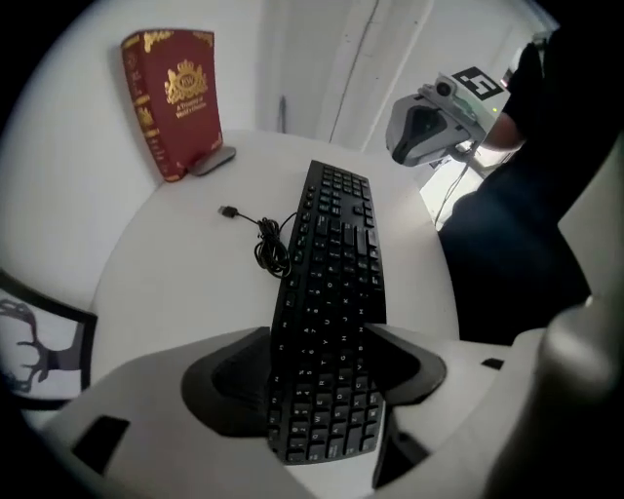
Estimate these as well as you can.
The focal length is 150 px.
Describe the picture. A gripper reaches over a black keyboard on a white table, with a dark red book standing near the wall and a person holding another gripper device at the right.
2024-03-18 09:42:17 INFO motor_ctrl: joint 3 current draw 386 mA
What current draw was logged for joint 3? The logged current draw for joint 3 was 386 mA.
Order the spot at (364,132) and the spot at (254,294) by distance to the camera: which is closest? the spot at (254,294)
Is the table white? Yes, it's white.
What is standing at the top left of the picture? A dark red book with gold decoration.
